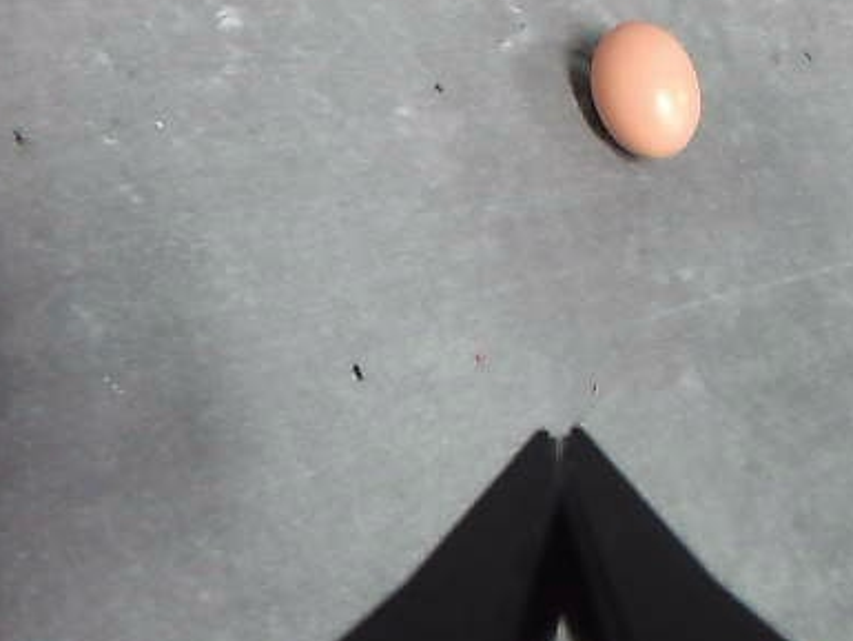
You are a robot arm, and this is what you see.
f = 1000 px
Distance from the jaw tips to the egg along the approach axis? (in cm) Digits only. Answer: 28.8
